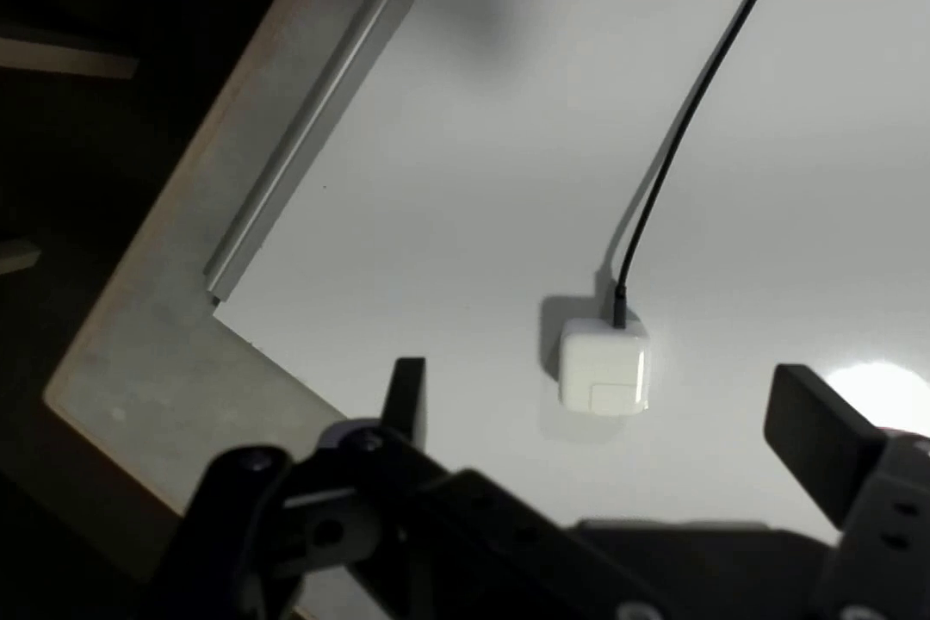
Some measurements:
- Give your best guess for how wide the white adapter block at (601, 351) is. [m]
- 0.046 m
